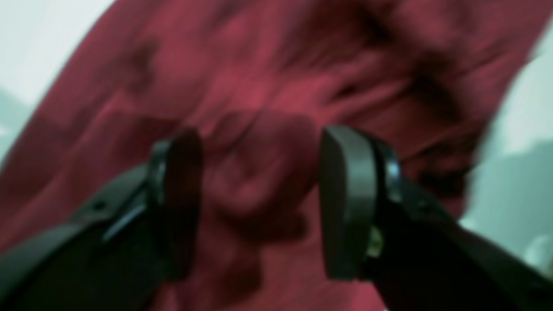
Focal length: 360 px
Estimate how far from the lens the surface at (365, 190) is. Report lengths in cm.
That's 8.5 cm.
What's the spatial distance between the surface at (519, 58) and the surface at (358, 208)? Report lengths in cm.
Straight line: 21.1 cm.
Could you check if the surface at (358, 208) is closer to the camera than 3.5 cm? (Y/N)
N
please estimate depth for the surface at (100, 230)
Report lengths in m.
It's 0.074 m away.
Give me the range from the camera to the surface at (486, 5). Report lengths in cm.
Around 21.2 cm.
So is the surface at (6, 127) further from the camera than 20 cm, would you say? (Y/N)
N
